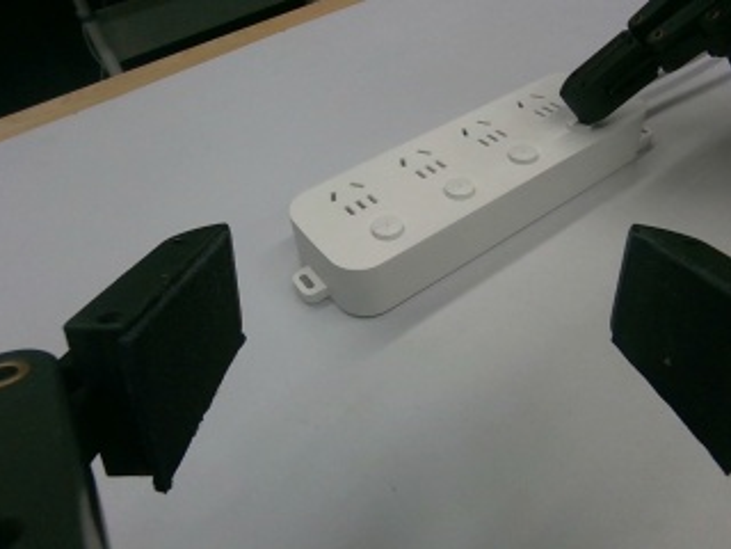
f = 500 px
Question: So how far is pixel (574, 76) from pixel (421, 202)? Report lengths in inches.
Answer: 4.2

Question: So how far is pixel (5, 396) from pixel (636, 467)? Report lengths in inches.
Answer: 7.2

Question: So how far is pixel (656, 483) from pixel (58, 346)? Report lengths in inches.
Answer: 10.5

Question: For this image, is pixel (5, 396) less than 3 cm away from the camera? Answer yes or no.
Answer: No.

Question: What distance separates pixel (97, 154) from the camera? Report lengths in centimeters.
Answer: 37.1

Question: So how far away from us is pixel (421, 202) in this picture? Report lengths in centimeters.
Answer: 23.7

